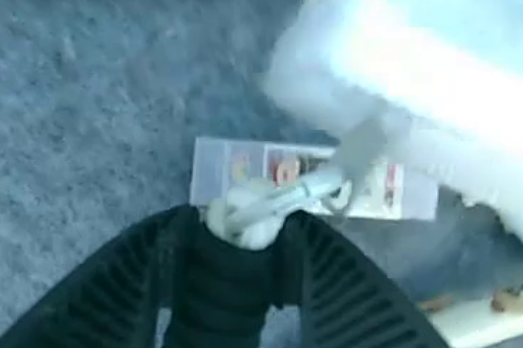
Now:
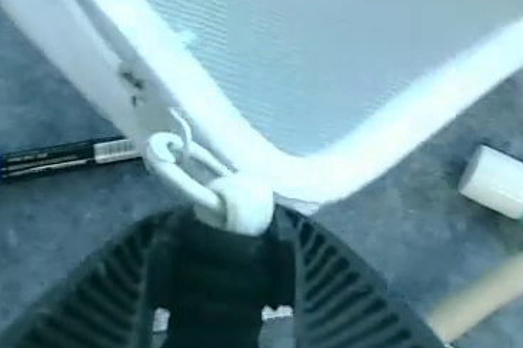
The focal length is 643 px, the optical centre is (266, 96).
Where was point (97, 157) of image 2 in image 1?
out of view
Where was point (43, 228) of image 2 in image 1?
[109, 40]
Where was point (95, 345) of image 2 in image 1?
on the gripper
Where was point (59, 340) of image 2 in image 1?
on the gripper
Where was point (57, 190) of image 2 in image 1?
out of view
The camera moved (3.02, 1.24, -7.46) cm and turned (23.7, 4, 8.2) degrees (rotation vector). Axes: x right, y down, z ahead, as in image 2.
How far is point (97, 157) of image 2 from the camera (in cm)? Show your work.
Match in image 1: out of view, so can't triangulate
Depth by eye ~ 23.3 cm
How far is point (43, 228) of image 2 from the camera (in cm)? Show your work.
Match in image 1: (109, 40)
Lens distortion: small
Corrected for the turn = (109, 40) rotated by (-23.7, -4, -8.2) degrees = (62, 344)
Disparity in y = 344 - 228 = 116 px
Pixels from centre = 344 - 96 = 248 px
Depth = (focal length * move down - pixels from centre * move ahead) / disparity = (643 * 1.24 - 248 * (-7.46)) / 116 = (797.32 - (-1850.08)) / 116 = 2647.4 / 116 = 22.8 cm
